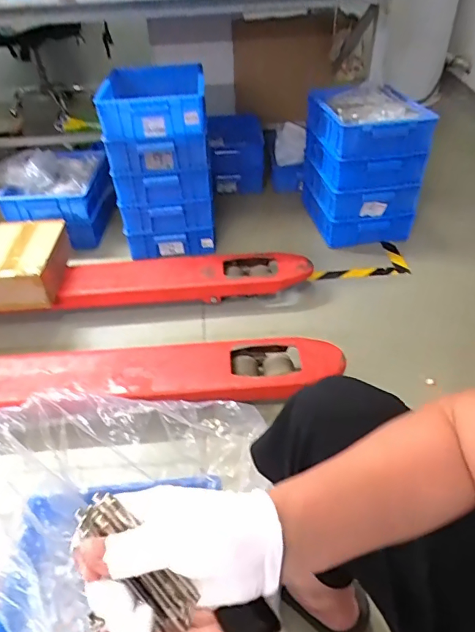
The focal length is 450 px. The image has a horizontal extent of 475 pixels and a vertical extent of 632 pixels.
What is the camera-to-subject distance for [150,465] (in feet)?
3.262

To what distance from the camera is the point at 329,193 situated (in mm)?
1439

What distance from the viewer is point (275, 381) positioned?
1.004m

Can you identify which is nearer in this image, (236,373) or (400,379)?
(236,373)

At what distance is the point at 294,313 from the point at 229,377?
0.377 metres

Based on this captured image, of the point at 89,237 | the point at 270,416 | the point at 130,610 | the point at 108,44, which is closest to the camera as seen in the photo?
the point at 130,610

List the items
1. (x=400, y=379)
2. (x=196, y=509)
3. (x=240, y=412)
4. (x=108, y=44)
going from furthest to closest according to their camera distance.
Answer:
(x=108, y=44), (x=400, y=379), (x=240, y=412), (x=196, y=509)

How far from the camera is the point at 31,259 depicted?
46.36 inches

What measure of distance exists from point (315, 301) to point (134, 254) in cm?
63.7

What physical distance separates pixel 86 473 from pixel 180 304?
1.772 feet

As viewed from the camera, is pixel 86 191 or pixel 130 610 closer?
pixel 130 610

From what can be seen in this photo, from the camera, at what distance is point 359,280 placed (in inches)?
55.70

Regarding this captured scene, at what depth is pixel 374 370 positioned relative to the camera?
1.409m

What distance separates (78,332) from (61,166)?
2.250ft

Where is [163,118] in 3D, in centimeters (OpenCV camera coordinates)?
(-19.8, -52.6, 119.6)

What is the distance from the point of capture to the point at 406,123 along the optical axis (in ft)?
4.354

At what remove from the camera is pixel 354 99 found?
1.412 m

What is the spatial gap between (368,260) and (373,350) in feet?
1.119

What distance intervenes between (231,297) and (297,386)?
408mm

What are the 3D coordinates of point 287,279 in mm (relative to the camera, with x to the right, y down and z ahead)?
(145, -105, 1289)

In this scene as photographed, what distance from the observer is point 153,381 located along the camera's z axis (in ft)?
3.346

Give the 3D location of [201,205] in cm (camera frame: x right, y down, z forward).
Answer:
(-11.5, -34.8, 141.4)
